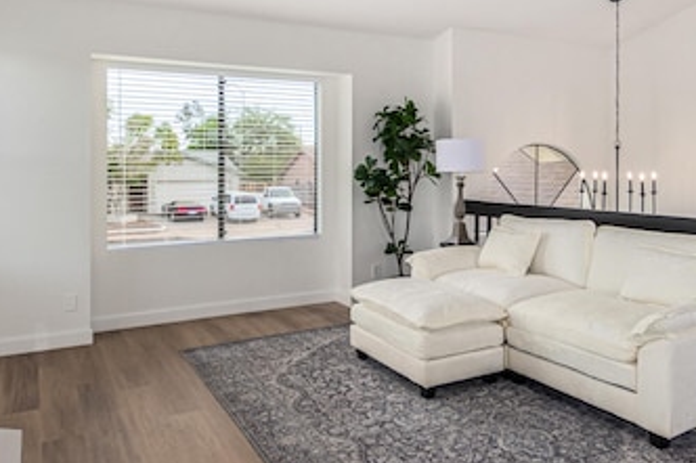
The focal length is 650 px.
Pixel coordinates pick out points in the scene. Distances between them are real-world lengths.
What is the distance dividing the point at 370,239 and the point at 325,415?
2626 mm

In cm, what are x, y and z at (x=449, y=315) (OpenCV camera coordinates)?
(58, 46, 367)

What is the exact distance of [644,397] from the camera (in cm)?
300

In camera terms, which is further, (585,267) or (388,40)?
(388,40)

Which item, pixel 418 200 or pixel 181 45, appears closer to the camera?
pixel 181 45

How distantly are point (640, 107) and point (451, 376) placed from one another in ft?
14.1

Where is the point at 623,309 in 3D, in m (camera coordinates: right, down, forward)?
(1.47, 0.40, 3.39)

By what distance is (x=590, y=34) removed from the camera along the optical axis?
6103 mm

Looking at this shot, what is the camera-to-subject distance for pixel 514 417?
11.1 feet

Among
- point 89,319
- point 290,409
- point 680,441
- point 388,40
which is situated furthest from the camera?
point 388,40

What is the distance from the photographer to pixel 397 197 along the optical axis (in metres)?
5.74

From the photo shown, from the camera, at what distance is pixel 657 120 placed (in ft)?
20.9

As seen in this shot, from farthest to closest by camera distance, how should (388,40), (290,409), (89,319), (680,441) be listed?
(388,40)
(89,319)
(290,409)
(680,441)

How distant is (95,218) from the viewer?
16.9 feet

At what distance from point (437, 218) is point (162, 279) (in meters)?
2.47

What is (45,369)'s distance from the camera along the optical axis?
14.4 ft

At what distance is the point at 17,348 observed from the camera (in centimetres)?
474

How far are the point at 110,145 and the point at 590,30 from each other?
14.7 ft

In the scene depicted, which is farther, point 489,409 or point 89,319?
point 89,319

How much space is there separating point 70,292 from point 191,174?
4.27 feet

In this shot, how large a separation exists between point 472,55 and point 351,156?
4.82 ft

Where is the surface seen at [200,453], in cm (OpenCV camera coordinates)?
(-66, 99, 316)

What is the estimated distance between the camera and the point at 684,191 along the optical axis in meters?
6.17
